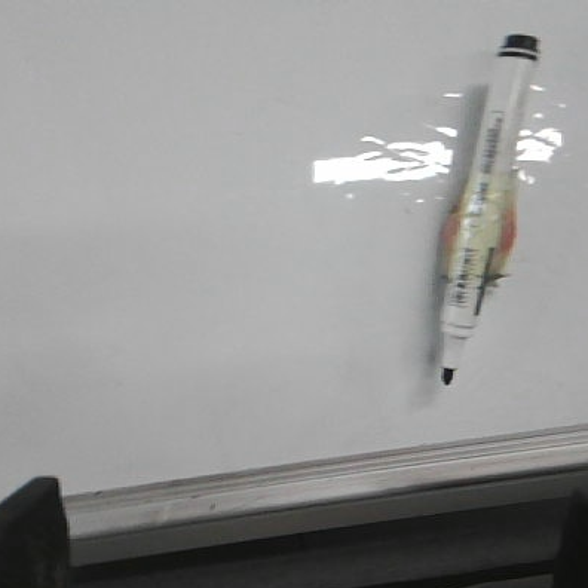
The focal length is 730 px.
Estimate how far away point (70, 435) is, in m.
0.313
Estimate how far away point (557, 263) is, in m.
0.312
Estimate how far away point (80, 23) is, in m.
0.291
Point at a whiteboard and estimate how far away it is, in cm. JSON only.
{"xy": [140, 238], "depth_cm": 30.3}
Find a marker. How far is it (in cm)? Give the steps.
Position in the image: (489, 178)
Endpoints: (446, 383), (518, 34)
Size in pixels = √((518 - 446)² + (383 - 34)²) = 356 px
Actual size ≈ 13.8 cm
Depth = focal length · actual size / size in pixels = 730 · 13.8 / 356 = 28.3 cm
